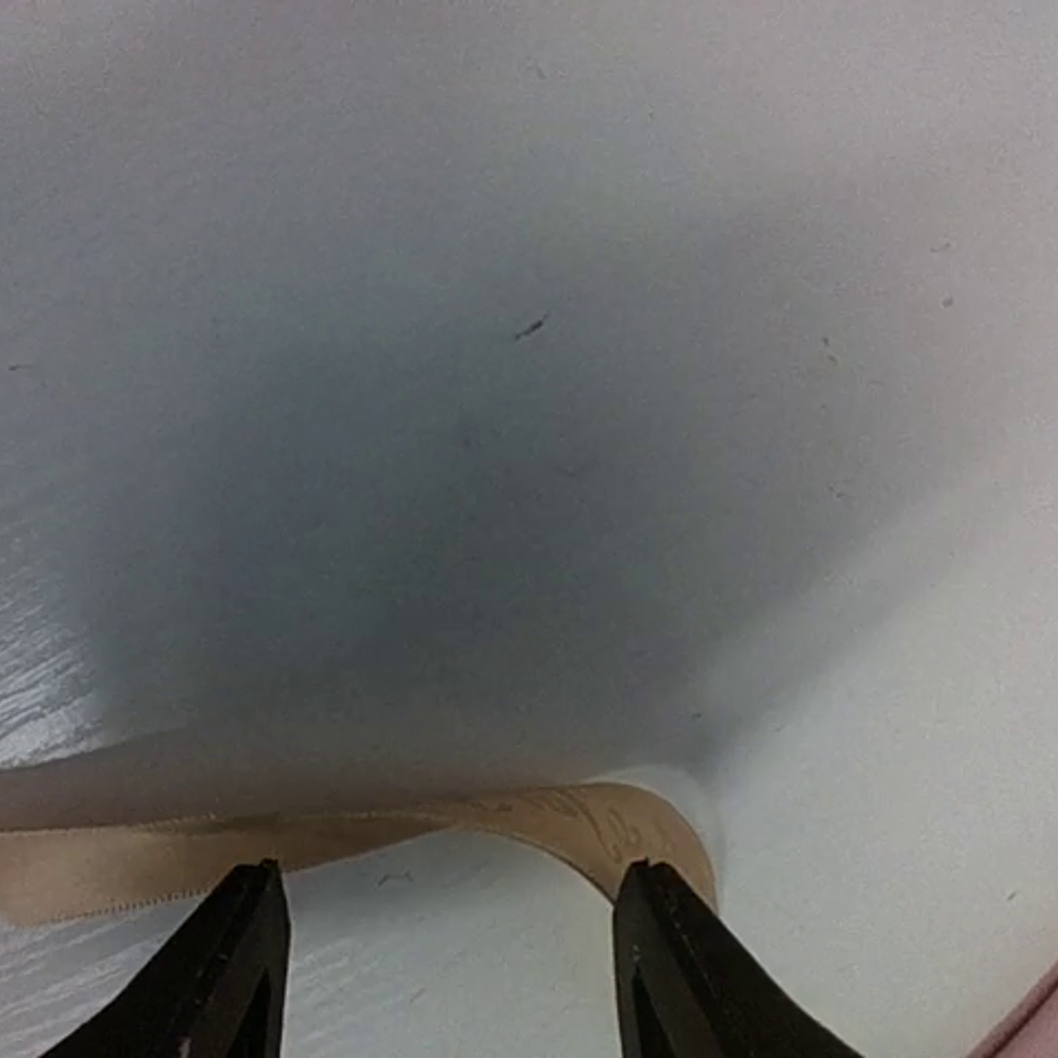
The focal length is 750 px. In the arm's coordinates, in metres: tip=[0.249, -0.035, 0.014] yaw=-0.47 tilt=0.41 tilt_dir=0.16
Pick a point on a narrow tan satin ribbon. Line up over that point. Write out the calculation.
Narrow tan satin ribbon: at (42, 876)
Going straight down, the gripper lands at: (425, 824)
Error right in the picture ≈ -0.062 m
Error up in the picture ≈ -0.004 m
Picture right, in the arm's axes = (cos(yaw), sin(yaw)) = (cos(-0.47), sin(-0.47)) = (0.892, -0.453)
Picture up, in the arm's axes = (-sin(yaw), cos(yaw)) = (0.453, 0.892)
Move = error right × picture right + error up × picture up = -0.062 × (0.892, -0.453) + (-0.004) × (0.453, 0.892) = (-0.057, 0.025) m
Target = tip + move = (0.249, -0.035) + (-0.057, 0.025) = (0.192, -0.010) m
Length of the move = √((-0.057)² + 0.025²) = 0.062 m
Already lined up (within 0.02 m)? 0.062 ≥ 0.02, so no
